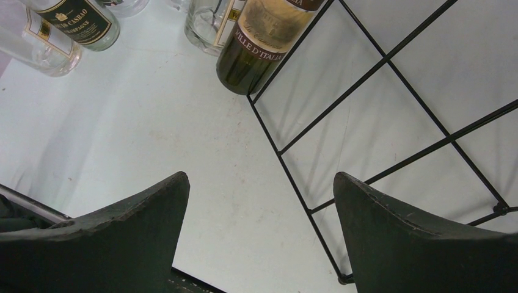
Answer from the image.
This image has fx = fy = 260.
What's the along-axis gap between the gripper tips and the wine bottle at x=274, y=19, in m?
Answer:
Approximately 0.194 m
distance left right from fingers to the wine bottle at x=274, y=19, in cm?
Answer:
1.5 cm to the right
